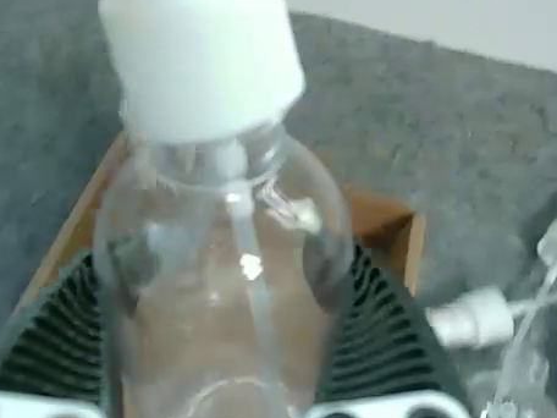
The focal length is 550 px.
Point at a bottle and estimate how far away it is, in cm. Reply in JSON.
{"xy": [225, 249], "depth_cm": 8.8}
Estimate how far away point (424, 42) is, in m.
0.371
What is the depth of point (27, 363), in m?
0.080
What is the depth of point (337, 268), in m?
0.101
